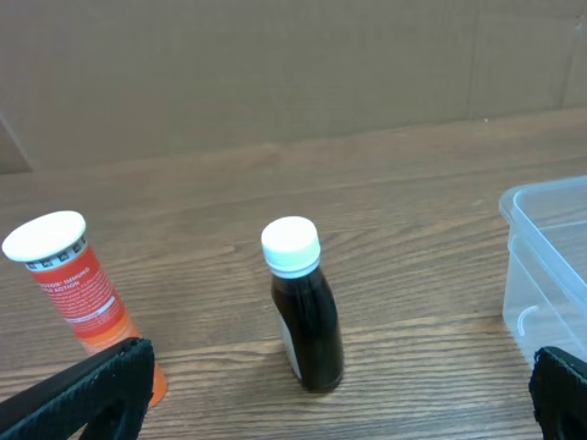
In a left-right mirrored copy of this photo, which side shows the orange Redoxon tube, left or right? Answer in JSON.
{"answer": "right"}
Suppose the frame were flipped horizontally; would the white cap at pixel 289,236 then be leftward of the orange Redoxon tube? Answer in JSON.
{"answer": "yes"}
